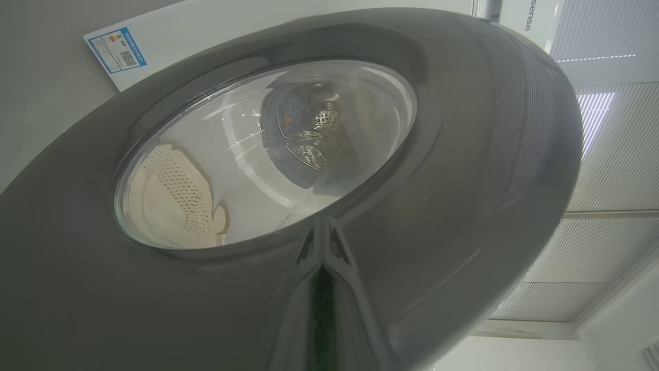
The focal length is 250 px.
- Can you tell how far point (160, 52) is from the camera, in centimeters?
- 45.3 centimeters or so.
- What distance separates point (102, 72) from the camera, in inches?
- I'd say 18.8 inches.
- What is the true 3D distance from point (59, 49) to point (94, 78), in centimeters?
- approx 6.9 centimeters
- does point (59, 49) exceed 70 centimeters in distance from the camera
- No
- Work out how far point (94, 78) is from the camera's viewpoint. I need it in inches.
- Point (94, 78) sits about 18.4 inches away.
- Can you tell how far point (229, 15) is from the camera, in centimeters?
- Depth: 38.5 centimeters.
